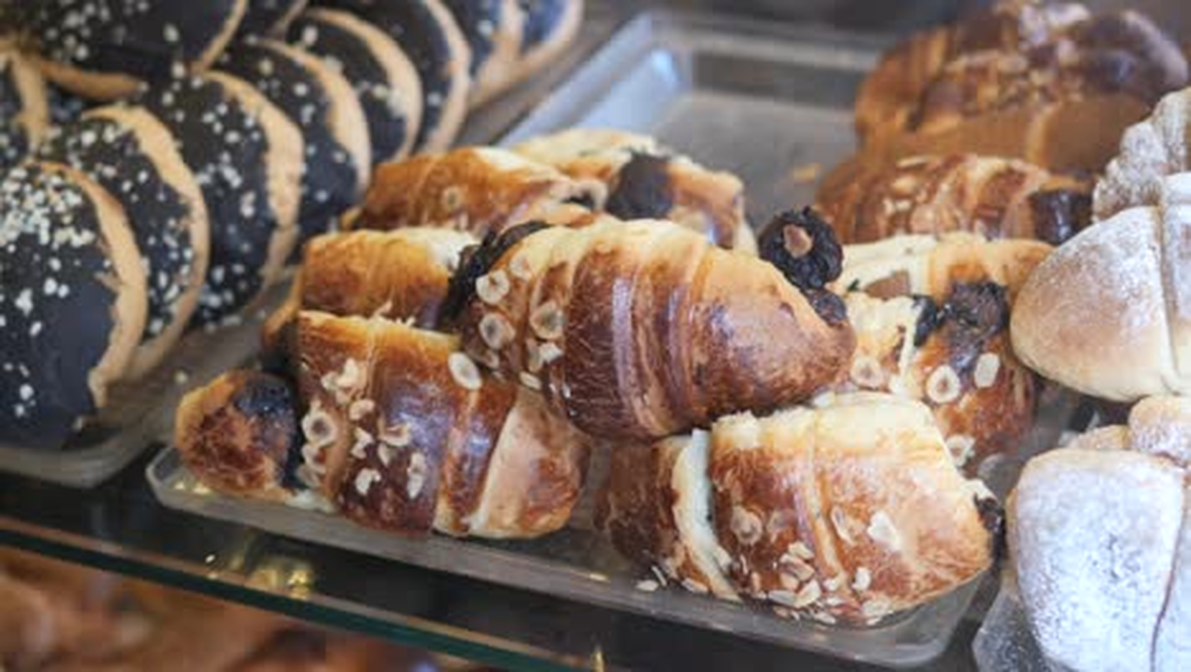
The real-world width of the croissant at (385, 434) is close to 63 millimeters.
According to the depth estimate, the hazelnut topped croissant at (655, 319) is 722 millimeters from the camera.
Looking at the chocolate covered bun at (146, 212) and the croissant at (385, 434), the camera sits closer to the croissant.
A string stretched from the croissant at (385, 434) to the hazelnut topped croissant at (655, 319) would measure 101 millimeters.
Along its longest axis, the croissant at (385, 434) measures 127 millimeters.
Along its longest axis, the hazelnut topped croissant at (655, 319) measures 118 millimeters.
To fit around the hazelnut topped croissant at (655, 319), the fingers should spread 63 millimeters.
